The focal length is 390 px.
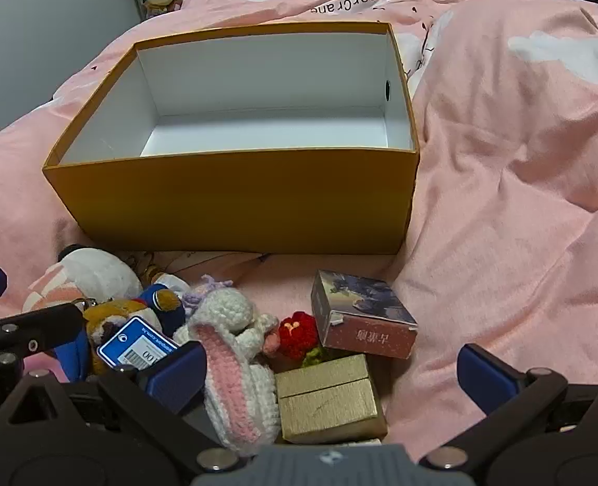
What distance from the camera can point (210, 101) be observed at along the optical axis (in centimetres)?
46.2

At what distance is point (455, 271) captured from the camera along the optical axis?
0.838ft

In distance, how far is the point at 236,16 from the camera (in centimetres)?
68.8

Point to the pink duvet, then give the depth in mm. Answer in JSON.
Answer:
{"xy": [574, 193], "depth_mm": 243}

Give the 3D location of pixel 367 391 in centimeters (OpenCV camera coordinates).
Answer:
(3.9, 8.8, 21.5)

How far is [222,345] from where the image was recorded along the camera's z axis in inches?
8.79

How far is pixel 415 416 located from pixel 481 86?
0.945 feet

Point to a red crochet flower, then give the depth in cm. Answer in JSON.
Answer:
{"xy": [296, 331], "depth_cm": 26.0}

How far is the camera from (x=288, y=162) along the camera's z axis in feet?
0.829

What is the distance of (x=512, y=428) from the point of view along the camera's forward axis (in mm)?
60

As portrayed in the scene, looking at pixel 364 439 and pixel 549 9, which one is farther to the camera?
pixel 549 9

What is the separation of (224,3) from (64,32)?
3.756 feet

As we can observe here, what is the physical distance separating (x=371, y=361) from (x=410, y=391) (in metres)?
0.034

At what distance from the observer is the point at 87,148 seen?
339mm

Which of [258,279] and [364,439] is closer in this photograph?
[364,439]

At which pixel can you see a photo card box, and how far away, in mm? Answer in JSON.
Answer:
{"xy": [361, 318], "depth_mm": 224}

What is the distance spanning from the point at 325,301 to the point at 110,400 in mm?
183

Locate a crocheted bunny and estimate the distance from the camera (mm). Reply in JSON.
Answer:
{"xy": [231, 345], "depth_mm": 219}

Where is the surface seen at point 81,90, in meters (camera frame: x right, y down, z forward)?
(-0.299, -0.205, 0.441)

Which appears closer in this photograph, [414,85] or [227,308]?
[227,308]

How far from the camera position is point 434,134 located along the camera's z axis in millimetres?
342

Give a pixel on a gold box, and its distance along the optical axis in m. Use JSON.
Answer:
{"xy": [330, 396], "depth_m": 0.219}
